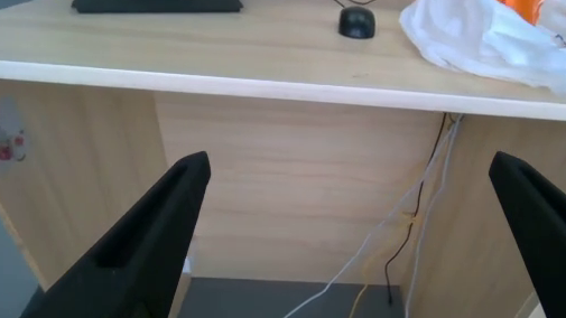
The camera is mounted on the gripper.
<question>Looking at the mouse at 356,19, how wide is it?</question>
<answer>5.0 centimetres.</answer>
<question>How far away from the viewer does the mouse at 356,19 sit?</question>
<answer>50.2 centimetres.</answer>
